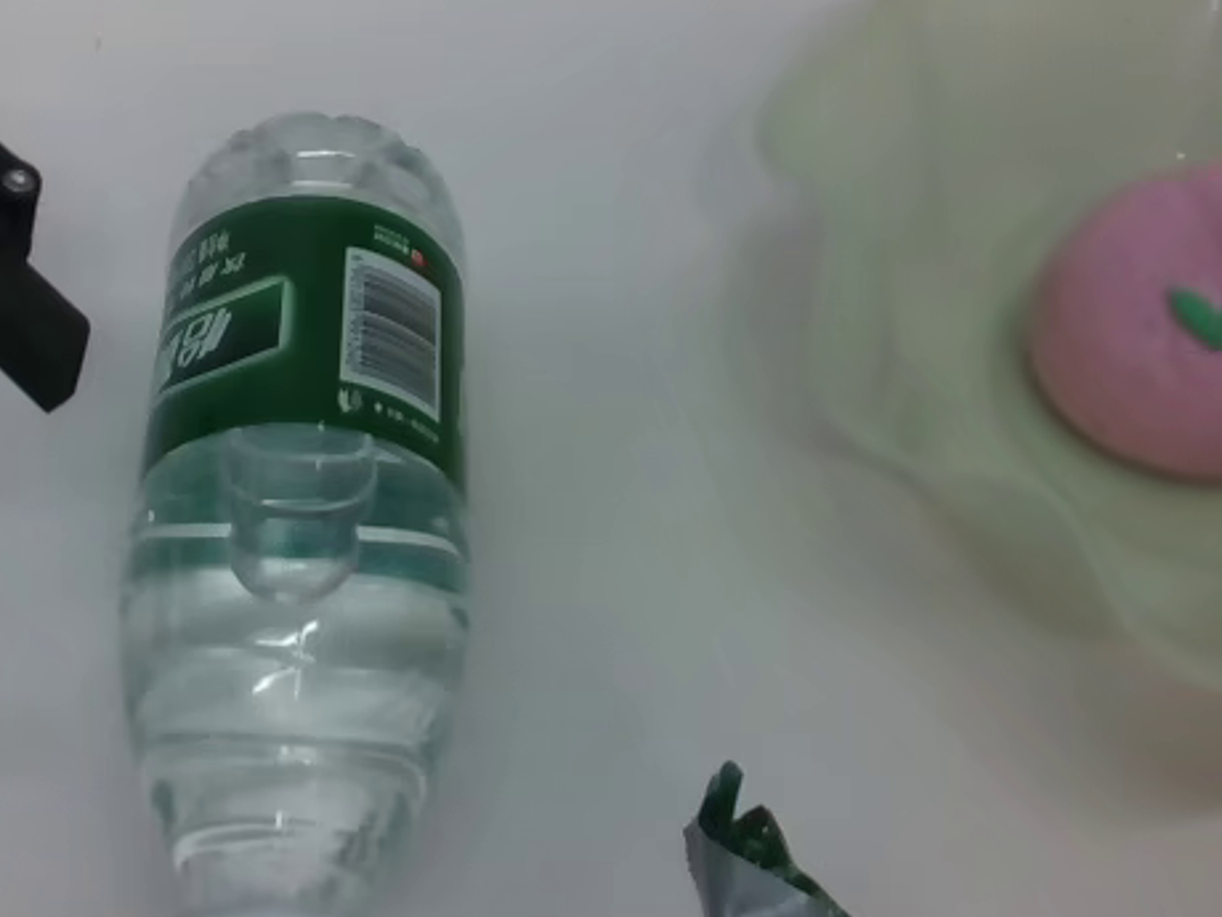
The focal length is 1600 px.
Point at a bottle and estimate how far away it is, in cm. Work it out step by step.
Position in the image: (298, 692)
Endpoints: (123, 602), (466, 602)
Size in the image = 466 − 123 = 343 px
Real size ≈ 5.7 cm
Depth = focal length × real size / size in the image = 1600 × 5.7 / 343 = 26.6 cm
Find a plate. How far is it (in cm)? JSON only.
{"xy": [976, 320], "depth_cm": 36.2}
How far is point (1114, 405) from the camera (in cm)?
33.1
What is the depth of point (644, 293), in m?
0.370
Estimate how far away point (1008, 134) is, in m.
0.380
